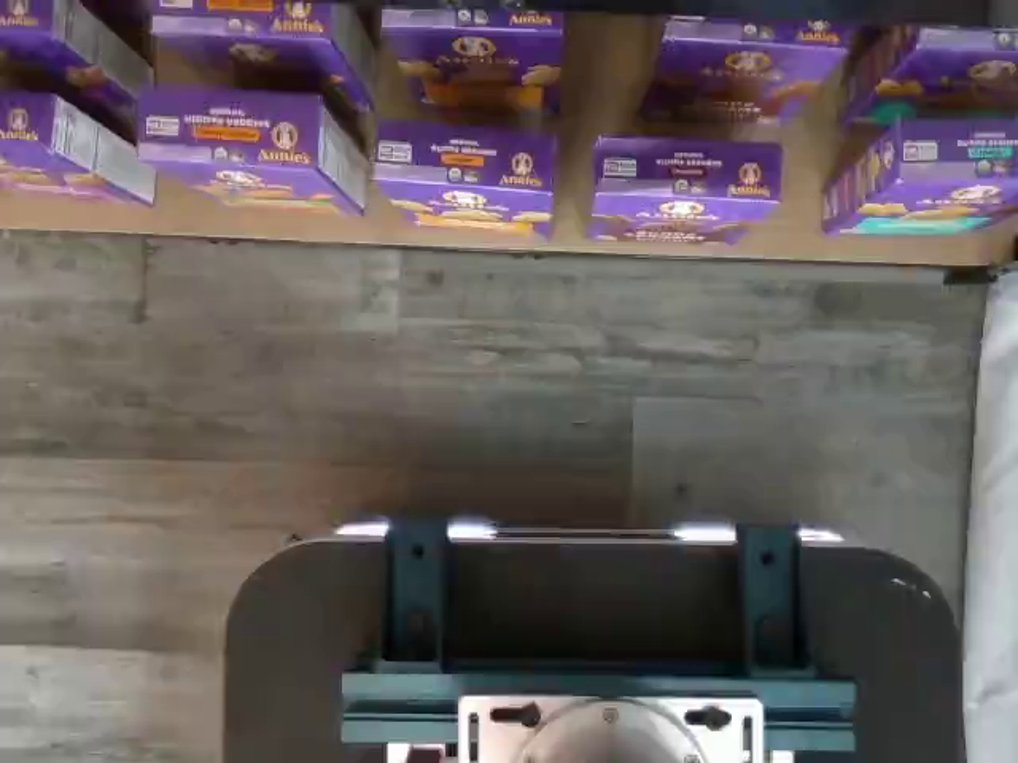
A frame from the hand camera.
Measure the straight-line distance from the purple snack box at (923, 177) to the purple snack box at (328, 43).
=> Between the purple snack box at (923, 177) and the purple snack box at (328, 43), the distance is 18.3 in.
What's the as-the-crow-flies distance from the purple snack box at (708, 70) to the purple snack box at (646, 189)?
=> A straight line from the purple snack box at (708, 70) to the purple snack box at (646, 189) would be 5.3 in long.
